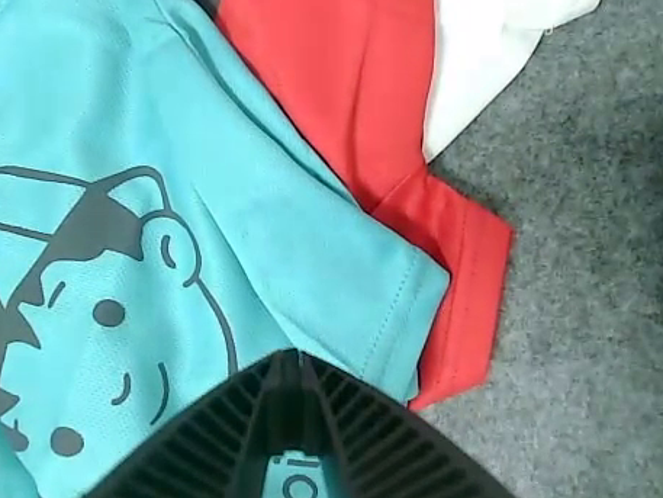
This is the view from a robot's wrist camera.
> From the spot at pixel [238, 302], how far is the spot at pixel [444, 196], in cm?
8.2 centimeters
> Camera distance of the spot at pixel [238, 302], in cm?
21.7 centimeters
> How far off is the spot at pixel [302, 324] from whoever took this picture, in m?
0.216 meters
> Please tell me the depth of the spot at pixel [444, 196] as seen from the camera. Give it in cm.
23.5 centimeters
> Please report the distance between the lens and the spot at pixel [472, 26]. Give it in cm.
21.9 centimeters
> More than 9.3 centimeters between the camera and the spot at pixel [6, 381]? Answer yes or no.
yes
